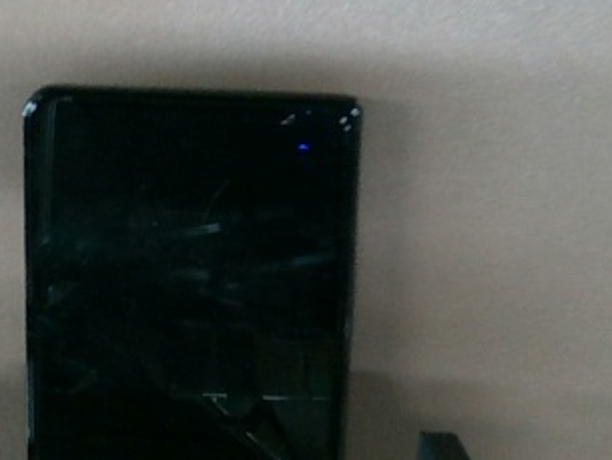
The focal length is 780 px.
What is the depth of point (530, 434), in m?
0.172
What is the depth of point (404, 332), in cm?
17.1
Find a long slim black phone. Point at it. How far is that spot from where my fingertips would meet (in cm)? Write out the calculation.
Where the fingertips would meet: at (190, 447), depth ≈ 16.4 cm
Long slim black phone: at (189, 213), depth ≈ 15.4 cm
Ahead = object depth - fingertip depth = 15.4 - 16.4 = -1.0 cm
Right of the fingertips ≈ 0.1 cm
Down from the fingertips ≈ -5.0 cm
Straight-line distance = √(ahead² + right² + down²) = √((-1.0)² + 0.1² + (-5.0)²) = 5.1 cm
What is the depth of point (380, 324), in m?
0.171
